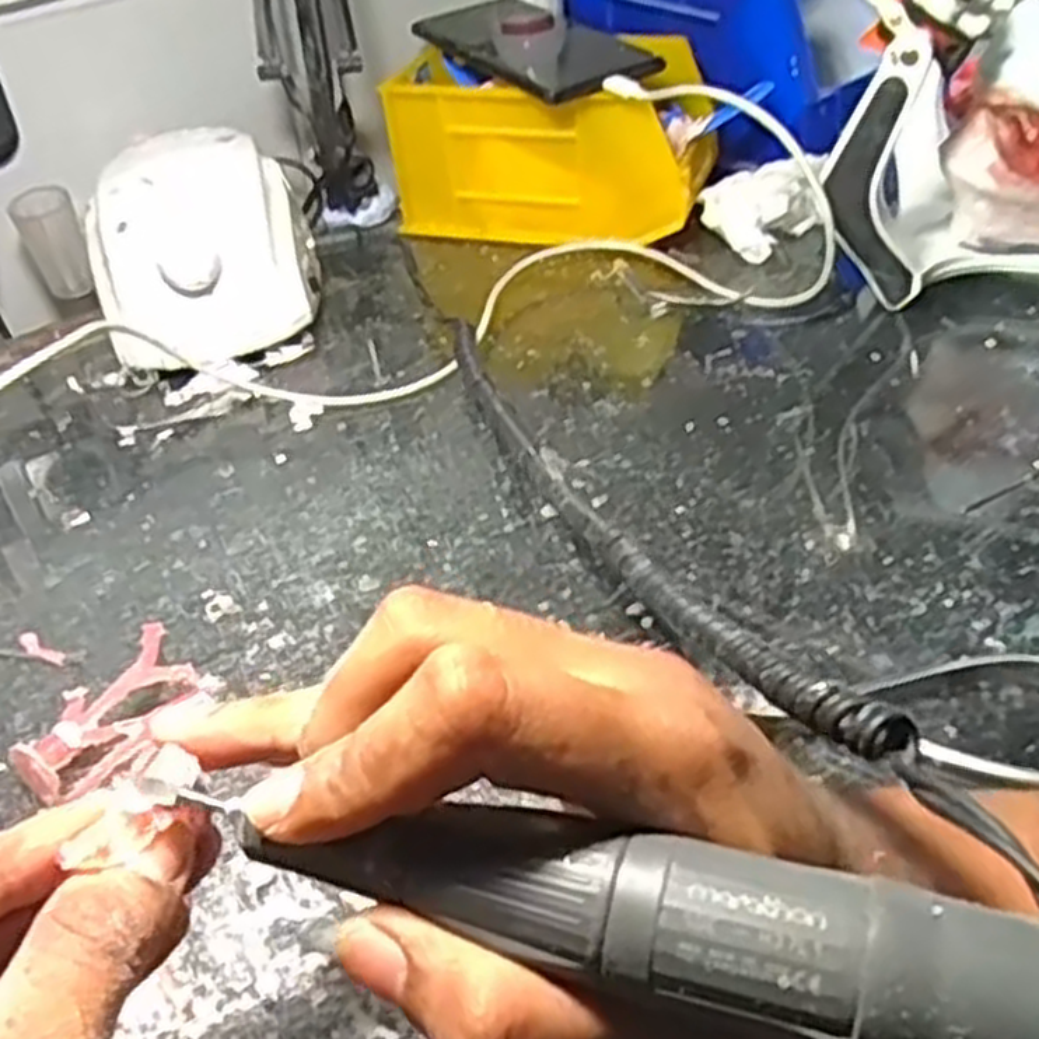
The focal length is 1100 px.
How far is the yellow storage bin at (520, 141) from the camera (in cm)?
63.4
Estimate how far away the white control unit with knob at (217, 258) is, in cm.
56.8
